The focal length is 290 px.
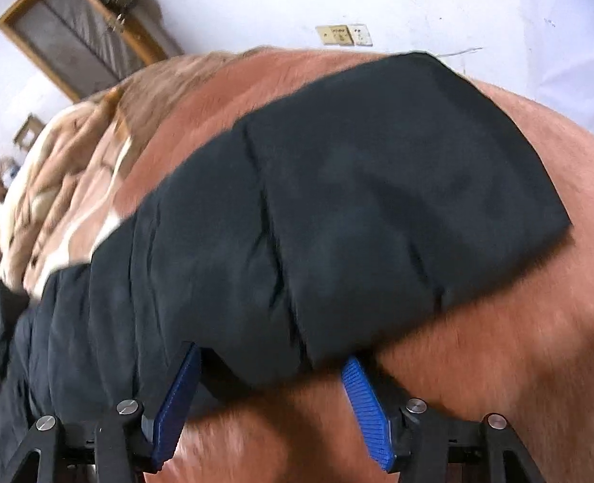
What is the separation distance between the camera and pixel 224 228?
124 millimetres

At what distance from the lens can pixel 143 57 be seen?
154.0 centimetres

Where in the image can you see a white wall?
(463,2)

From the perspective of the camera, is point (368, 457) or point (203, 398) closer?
point (368, 457)

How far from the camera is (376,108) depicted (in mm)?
110

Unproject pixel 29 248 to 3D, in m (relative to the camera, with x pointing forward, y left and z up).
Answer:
(0.458, 0.593, 0.006)

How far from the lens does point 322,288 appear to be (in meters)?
0.094

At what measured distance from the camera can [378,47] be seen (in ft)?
2.827

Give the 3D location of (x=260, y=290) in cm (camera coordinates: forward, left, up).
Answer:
(10.6, 1.3, -1.8)

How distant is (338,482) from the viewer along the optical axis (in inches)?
3.20

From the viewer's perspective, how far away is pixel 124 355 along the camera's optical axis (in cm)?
13.0

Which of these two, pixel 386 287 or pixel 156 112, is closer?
pixel 386 287

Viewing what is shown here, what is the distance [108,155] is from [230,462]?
567 mm

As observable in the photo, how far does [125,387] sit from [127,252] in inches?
3.18

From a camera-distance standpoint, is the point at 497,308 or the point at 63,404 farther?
the point at 63,404

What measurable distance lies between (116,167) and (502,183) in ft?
1.505

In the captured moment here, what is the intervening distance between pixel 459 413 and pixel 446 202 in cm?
6.7

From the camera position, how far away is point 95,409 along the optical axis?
4.79 inches
